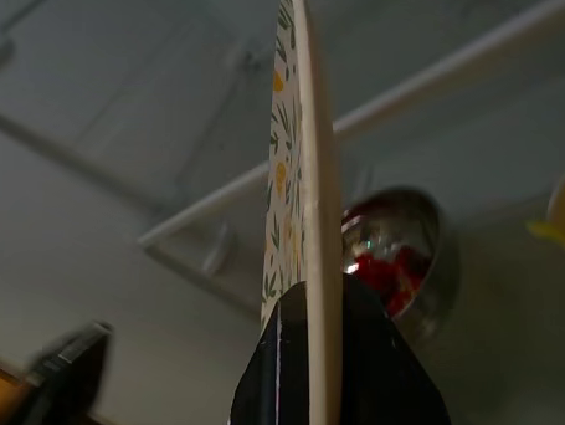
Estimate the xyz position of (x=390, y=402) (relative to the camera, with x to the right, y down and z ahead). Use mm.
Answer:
(14, 25, 66)

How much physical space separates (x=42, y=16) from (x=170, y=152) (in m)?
0.145

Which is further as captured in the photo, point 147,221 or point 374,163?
point 374,163

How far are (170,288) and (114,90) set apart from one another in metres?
0.172

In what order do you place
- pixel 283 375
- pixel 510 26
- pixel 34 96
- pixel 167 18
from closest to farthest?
pixel 283 375 < pixel 510 26 < pixel 34 96 < pixel 167 18

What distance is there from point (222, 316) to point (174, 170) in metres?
0.131

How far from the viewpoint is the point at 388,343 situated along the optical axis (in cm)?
7.3

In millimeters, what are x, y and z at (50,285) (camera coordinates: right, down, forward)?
(-158, 49, 340)

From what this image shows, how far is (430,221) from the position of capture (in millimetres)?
398

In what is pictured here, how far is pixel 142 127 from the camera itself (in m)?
0.424

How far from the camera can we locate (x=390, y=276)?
17.13 inches

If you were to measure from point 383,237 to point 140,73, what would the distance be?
0.260 metres

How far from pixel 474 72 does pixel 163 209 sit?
10.97 inches

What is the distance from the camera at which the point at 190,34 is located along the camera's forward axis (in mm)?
492

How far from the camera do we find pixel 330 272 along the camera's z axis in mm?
74

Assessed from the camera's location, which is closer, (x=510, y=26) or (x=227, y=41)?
(x=510, y=26)

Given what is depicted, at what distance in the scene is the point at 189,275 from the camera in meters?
0.411

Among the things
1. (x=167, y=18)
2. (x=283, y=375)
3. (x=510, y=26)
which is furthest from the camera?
(x=167, y=18)

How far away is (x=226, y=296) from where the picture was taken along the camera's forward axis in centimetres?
42.8

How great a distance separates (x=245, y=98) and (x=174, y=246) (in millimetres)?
187

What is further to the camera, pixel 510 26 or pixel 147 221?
pixel 147 221

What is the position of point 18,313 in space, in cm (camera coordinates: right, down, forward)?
(-17.1, 6.5, 32.3)

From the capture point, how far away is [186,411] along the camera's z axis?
0.378 m
